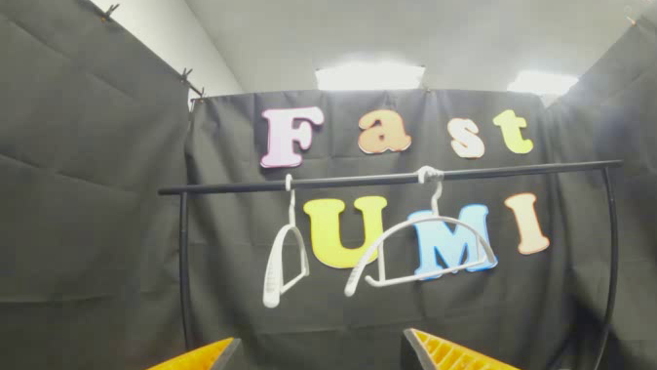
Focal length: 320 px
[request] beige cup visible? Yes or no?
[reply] no
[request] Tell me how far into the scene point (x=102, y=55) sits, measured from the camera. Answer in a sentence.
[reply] It's roughly 83.0 centimeters from the lens.
